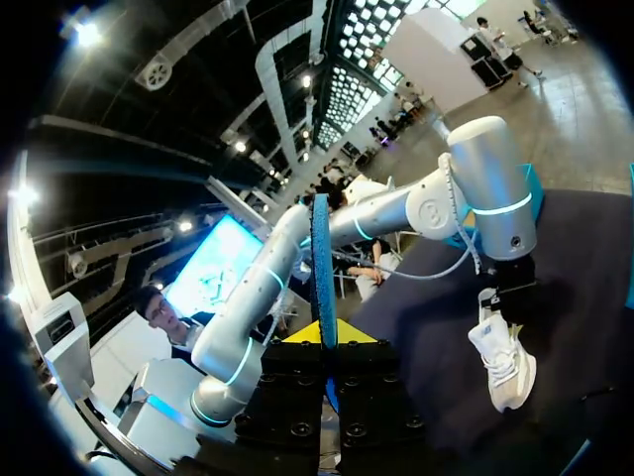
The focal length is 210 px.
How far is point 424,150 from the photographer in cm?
423.5

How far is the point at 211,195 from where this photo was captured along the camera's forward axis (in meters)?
6.58

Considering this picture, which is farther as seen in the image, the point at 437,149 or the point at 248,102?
the point at 248,102

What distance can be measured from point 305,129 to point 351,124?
5.945ft

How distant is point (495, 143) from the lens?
0.16 metres

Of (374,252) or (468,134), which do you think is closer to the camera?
(468,134)

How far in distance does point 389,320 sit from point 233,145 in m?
7.19

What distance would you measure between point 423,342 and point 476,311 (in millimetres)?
199

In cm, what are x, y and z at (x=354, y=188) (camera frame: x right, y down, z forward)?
(26.9, -64.4, 238.3)

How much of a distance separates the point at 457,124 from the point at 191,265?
214.52 inches

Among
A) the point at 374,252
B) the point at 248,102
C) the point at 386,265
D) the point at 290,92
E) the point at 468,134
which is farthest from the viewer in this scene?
the point at 290,92

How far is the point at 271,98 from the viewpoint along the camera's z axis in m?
5.19

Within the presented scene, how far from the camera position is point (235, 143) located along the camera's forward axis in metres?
5.89

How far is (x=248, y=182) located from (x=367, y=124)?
504.6cm

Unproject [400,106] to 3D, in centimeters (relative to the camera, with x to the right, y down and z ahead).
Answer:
(244.3, -482.3, 589.7)

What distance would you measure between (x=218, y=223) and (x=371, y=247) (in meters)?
1.42

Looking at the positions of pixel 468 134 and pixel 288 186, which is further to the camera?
pixel 288 186

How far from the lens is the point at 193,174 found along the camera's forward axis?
17.051 feet

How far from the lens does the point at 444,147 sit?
345.1cm

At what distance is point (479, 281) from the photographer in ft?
1.75

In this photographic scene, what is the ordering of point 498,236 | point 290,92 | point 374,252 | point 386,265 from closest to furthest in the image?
point 498,236
point 386,265
point 374,252
point 290,92

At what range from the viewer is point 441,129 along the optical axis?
4195mm

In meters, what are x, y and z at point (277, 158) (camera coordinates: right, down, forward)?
(-2.093, -3.364, 7.534)
